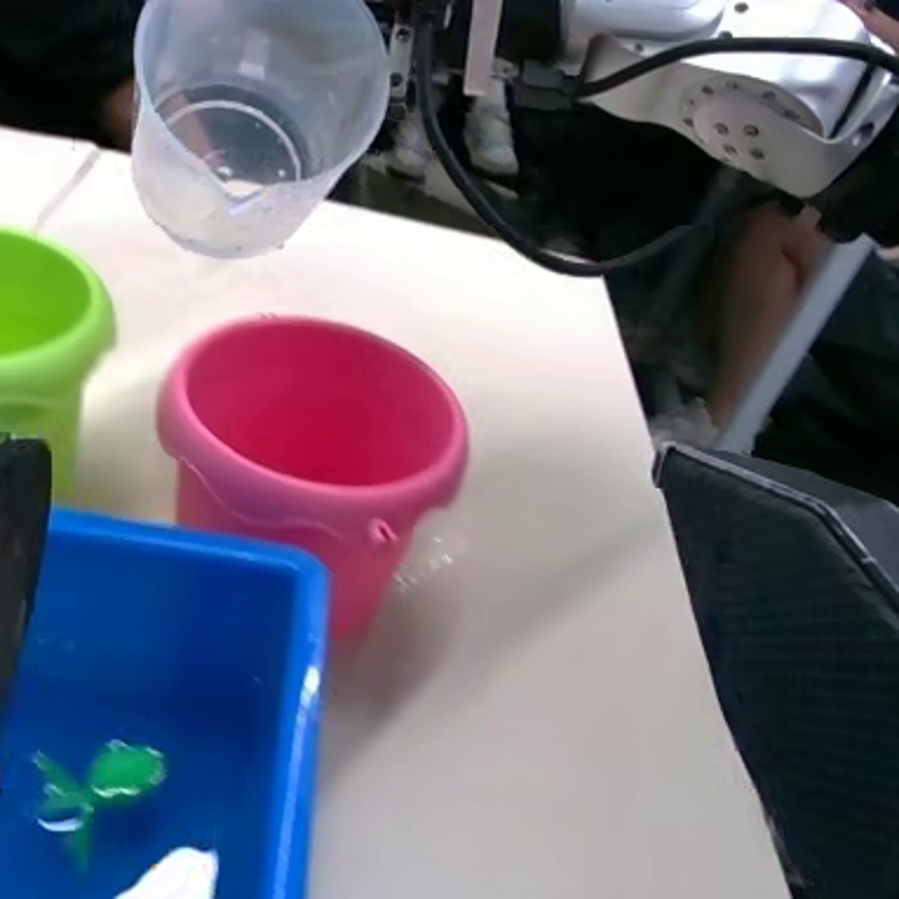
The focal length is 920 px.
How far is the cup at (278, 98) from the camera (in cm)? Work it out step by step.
True span ≈ 9.1 cm
Edge pixels: (140, 96), (387, 101)
Apparent span = √((387 - 140)² + (101 - 96)²) = 247 px
Distance = focal length · true span / apparent span = 920 · 9.1 / 247 = 33.9 cm
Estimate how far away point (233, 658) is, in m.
0.285
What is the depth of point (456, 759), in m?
0.322
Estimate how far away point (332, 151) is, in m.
0.337
